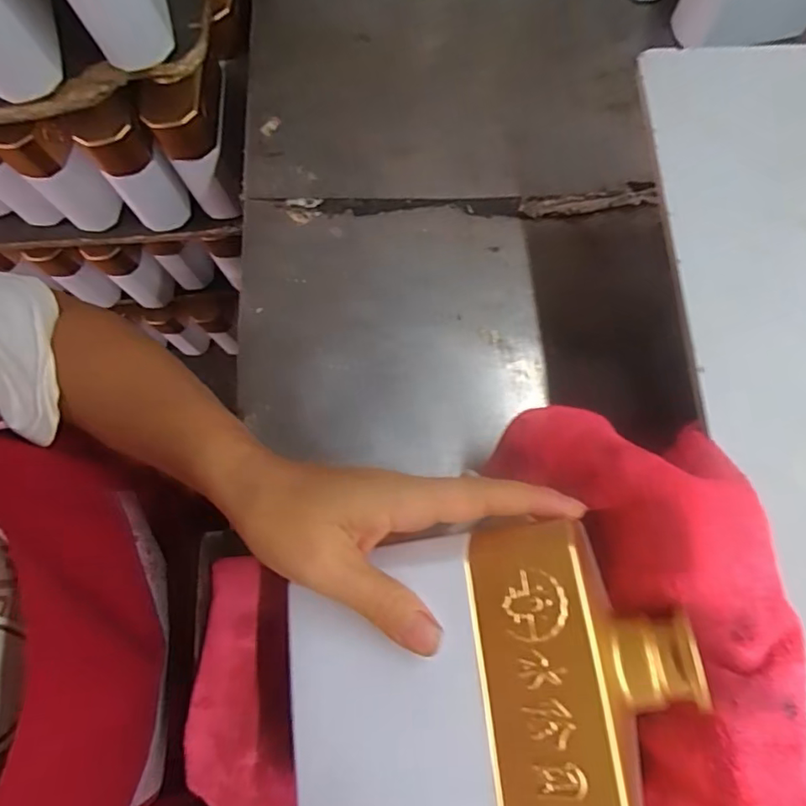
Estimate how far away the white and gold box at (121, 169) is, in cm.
53.6
